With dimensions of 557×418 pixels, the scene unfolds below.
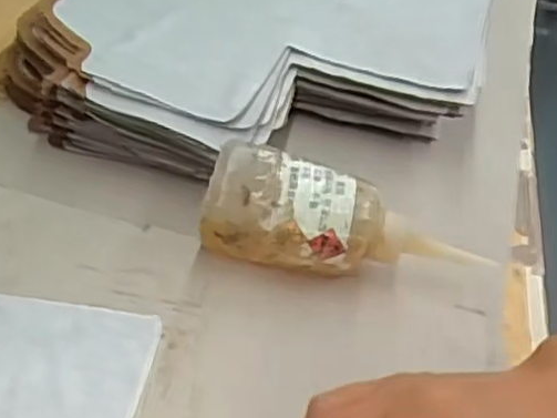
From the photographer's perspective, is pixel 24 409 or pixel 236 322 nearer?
pixel 24 409

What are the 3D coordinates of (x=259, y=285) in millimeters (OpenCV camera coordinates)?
(-11, 44, 439)

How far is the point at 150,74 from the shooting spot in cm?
48.1

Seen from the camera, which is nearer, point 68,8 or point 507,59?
point 68,8

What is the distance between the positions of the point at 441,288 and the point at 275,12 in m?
0.257

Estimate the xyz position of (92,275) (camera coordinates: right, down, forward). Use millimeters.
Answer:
(-107, 38, 429)

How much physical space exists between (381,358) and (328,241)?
6.8 centimetres

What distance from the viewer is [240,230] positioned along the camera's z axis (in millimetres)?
421

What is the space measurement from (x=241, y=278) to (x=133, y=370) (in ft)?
0.285

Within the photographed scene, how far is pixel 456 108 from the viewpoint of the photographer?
524 mm

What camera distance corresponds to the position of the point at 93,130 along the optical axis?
19.25 inches

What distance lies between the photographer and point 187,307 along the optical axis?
16.46 inches

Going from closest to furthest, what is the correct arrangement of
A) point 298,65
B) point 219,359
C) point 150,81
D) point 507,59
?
point 219,359
point 150,81
point 298,65
point 507,59

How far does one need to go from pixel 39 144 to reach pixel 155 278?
0.519ft

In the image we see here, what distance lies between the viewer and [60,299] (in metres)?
0.413

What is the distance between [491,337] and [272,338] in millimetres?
121

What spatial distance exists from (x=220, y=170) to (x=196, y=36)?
15.1 cm

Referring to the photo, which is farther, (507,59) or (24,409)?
(507,59)

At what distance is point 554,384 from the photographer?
0.322 metres

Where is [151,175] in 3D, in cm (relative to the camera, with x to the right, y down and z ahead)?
(-8.6, -2.2, 49.9)

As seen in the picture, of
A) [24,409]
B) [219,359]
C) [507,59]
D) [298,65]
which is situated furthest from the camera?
[507,59]

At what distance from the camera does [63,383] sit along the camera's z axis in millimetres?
375

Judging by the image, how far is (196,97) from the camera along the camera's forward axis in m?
0.478
